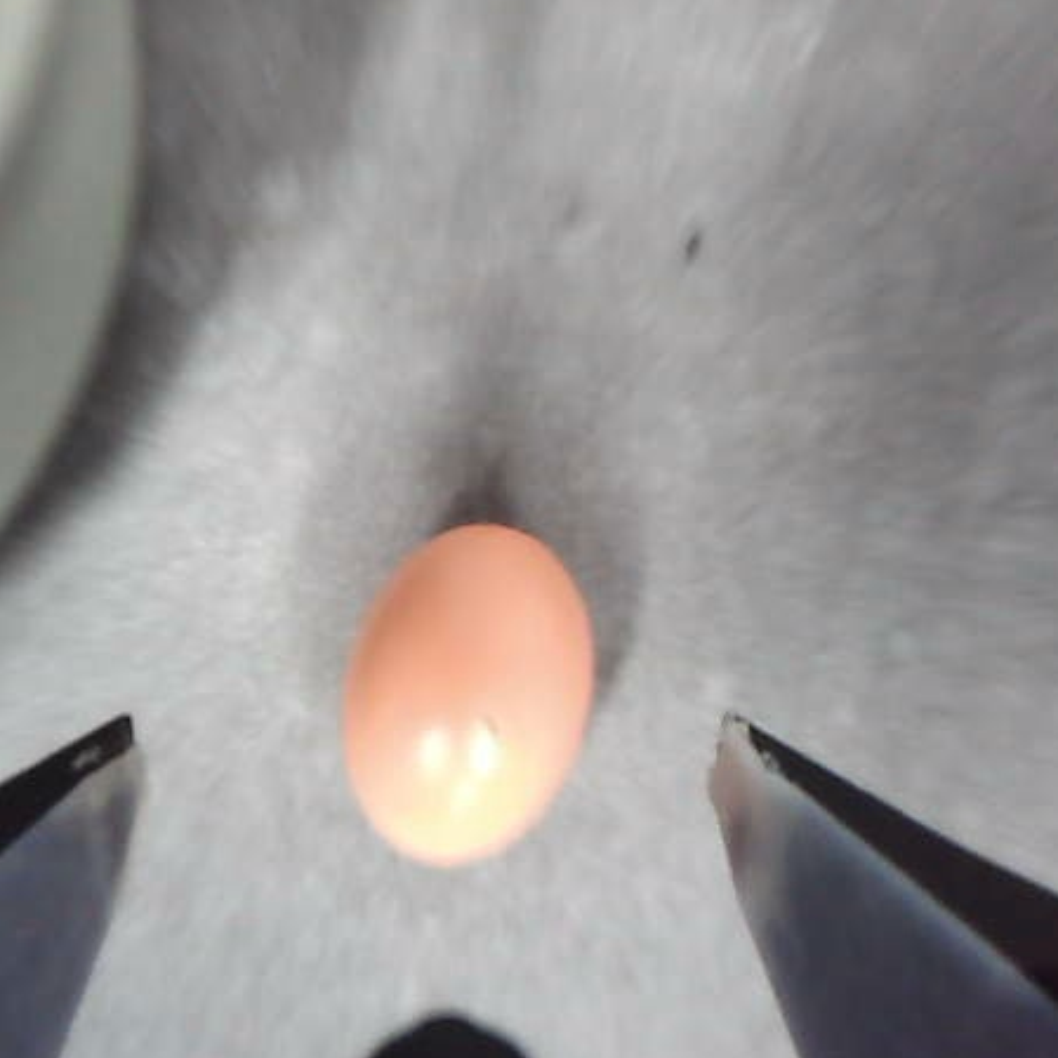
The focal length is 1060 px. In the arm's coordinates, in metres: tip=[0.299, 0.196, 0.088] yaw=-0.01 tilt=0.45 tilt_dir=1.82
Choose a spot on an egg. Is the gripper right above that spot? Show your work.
Egg: pixel (472, 665)
Where the gripper would land: (458, 711)
Offset right in the image: about 0.002 m
Offset up in the image: about 0.008 m
Image right, in the arm's axes = (cos(yaw), sin(yaw)) = (cos(-0.01), sin(-0.01)) = (1.000, -0.010)
Image up, in the arm's axes = (-sin(yaw), cos(yaw)) = (0.010, 1.000)
Move = offset right * image right + offset up * image up = 0.002 * (1.000, -0.010) + 0.008 * (0.010, 1.000) = (0.002, 0.008) m
Goal = tip + move = (0.299, 0.196) + (0.002, 0.008) = (0.301, 0.204) m
Distance to move = sqrt(0.002^2 + 0.008^2) = 0.008 m
Lined up (within 0.02 m)? 0.008 < 0.02, so yes
